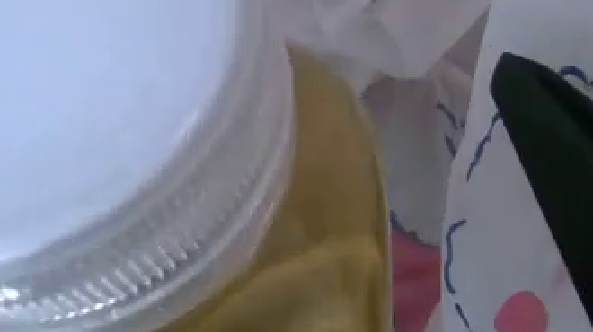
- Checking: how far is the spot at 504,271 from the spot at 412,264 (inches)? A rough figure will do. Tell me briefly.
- Just about 3 inches.
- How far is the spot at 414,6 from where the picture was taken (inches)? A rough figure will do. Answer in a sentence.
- The camera is 8 inches from the spot at 414,6.
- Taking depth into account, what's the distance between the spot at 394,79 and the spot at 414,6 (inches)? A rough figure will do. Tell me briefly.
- Close to 1 inch.
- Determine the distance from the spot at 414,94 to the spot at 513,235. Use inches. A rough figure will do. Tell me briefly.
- About 4 inches apart.
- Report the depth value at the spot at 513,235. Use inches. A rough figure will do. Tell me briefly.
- 5 inches from the camera.
